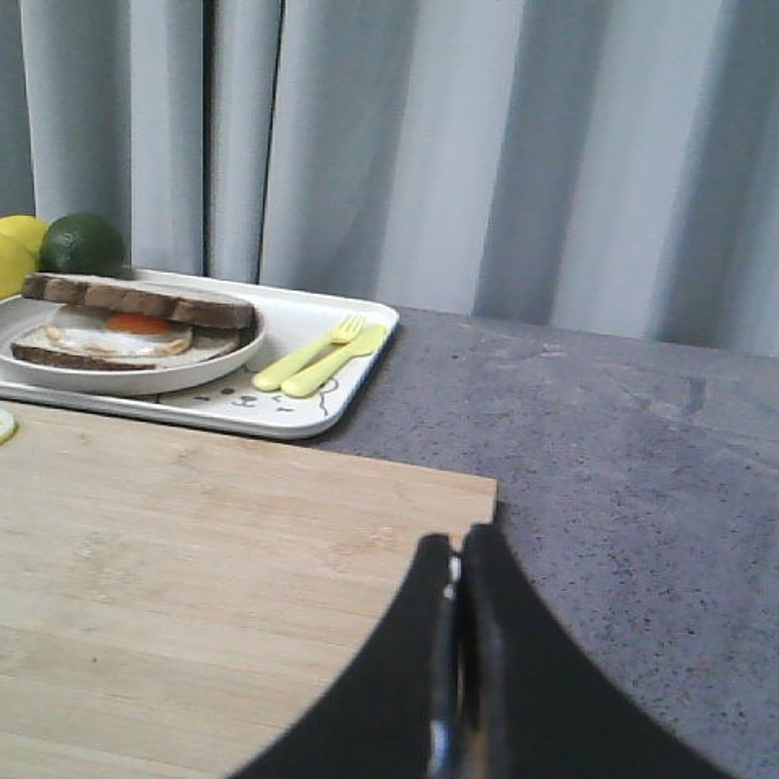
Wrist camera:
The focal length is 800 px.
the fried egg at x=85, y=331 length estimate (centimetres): 10
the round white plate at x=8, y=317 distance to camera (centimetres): 59
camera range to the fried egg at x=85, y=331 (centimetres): 56
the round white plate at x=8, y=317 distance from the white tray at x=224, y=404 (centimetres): 19
